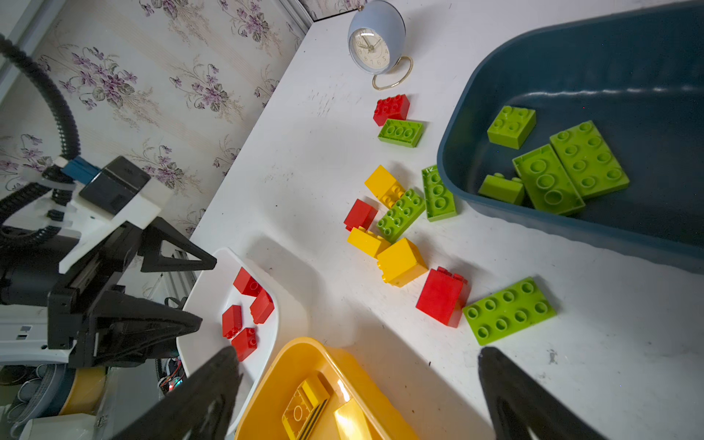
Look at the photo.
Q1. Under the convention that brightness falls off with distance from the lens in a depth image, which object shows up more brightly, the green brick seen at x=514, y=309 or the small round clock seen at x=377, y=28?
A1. The green brick

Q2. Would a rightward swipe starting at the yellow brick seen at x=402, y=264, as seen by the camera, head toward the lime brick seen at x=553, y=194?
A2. Yes

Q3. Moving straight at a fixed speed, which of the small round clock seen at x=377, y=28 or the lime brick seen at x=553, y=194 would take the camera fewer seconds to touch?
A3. The lime brick

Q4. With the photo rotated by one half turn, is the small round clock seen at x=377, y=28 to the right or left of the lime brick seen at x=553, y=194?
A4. Right

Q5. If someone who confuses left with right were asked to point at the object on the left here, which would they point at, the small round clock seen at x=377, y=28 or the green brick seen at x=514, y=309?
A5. The green brick

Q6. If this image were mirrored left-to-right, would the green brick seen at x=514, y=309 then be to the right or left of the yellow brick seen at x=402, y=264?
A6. Left

